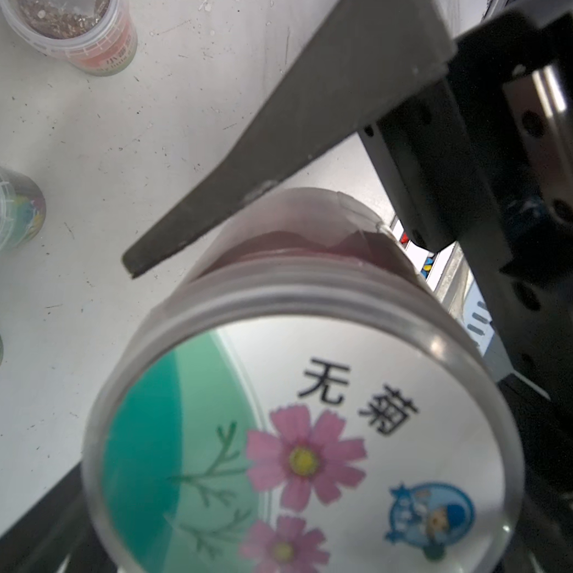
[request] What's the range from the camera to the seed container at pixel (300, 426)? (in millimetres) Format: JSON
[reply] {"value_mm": 66}
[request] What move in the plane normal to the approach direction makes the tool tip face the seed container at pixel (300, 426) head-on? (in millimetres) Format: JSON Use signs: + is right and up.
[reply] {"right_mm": -1, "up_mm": 30}
